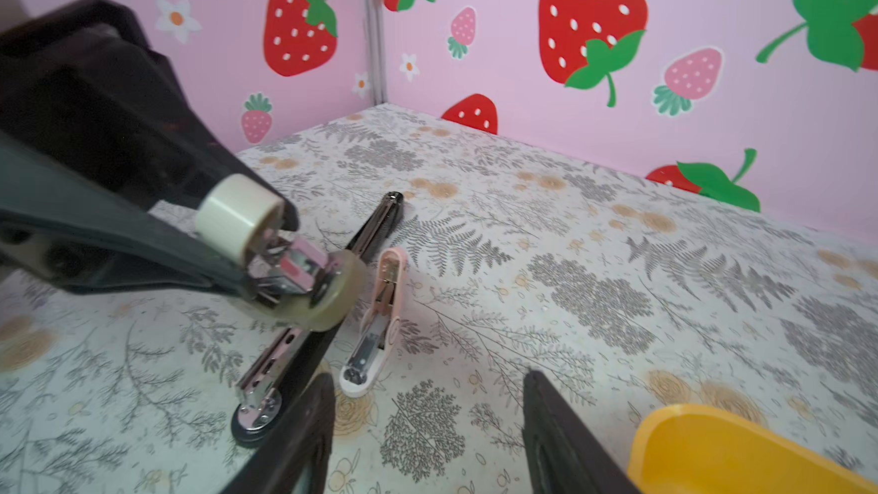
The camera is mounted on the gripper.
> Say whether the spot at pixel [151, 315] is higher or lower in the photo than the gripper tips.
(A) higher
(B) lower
A
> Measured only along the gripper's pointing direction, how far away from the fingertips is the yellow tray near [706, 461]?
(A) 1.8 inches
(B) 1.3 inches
A
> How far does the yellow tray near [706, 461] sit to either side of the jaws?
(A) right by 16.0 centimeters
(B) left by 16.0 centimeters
A
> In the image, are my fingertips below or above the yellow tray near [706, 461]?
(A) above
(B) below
A
